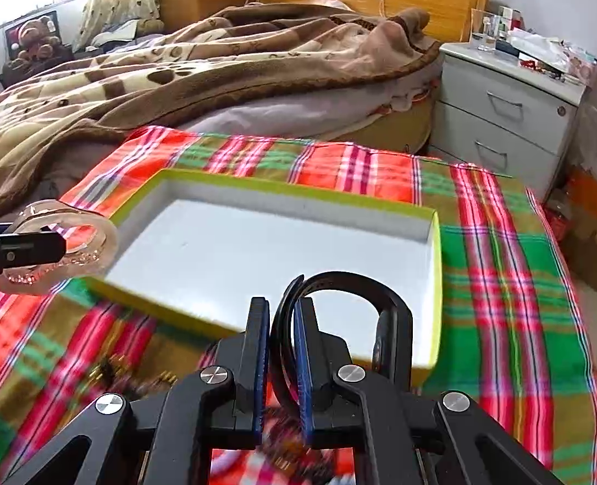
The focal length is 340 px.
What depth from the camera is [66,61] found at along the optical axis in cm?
151.6

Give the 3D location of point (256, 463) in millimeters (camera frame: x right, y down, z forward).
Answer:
(-22, 129, 166)

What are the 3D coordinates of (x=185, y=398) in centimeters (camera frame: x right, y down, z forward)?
(-2.6, 3.7, 7.0)

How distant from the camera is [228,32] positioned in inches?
45.20

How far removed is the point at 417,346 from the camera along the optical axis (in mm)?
215

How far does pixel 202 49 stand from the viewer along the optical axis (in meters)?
0.97

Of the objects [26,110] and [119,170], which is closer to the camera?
[119,170]

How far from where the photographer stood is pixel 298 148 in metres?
0.41

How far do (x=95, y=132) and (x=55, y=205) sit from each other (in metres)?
0.41

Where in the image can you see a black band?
(336, 295)

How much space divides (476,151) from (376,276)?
0.74m

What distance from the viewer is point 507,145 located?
729mm

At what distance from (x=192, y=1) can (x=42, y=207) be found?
2.05 metres

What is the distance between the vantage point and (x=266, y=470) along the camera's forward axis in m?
0.16

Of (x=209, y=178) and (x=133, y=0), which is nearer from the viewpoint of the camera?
(x=209, y=178)

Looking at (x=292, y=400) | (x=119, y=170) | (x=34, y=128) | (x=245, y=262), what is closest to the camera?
(x=292, y=400)

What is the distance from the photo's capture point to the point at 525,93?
0.62 metres

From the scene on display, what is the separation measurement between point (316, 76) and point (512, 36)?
663 millimetres
